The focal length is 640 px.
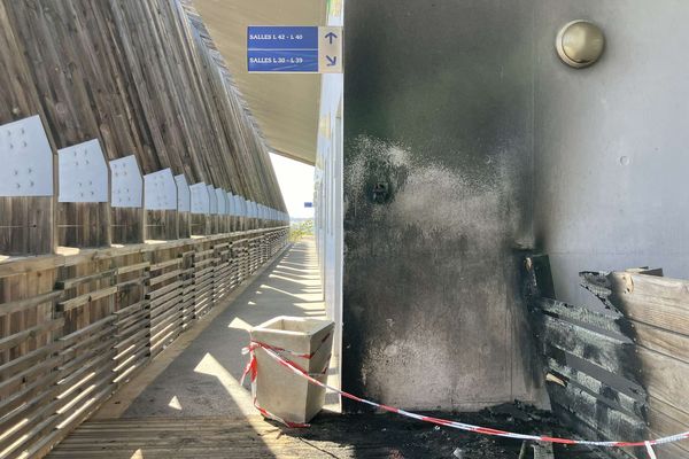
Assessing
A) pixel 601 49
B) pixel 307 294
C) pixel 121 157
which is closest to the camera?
pixel 601 49

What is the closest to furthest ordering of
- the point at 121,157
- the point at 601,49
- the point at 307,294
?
the point at 601,49, the point at 121,157, the point at 307,294

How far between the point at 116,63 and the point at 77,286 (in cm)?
372

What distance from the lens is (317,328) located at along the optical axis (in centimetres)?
479

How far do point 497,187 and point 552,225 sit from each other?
49 cm

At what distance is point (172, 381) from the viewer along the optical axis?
19.6ft

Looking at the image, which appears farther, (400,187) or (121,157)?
(121,157)

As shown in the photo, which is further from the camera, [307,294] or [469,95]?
[307,294]

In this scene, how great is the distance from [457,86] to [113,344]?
346 centimetres

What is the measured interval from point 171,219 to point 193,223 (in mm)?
2309

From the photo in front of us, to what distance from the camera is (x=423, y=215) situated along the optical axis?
4762 mm

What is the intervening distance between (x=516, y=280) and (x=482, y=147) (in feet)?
3.35

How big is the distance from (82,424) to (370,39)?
3.49 meters

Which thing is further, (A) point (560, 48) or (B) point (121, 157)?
(B) point (121, 157)

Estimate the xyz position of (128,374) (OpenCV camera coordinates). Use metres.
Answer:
(-1.95, 1.31, 5.75)

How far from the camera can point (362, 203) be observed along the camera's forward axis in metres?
4.76

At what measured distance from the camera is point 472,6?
187 inches

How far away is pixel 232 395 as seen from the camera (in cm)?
542

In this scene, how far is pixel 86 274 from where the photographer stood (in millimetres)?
4789

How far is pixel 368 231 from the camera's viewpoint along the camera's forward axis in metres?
4.73

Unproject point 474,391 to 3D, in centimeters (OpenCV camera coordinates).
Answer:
(96, 120, 471)

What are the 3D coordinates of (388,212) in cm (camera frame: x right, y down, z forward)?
(33, -12, 476)

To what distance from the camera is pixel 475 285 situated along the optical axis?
4730mm
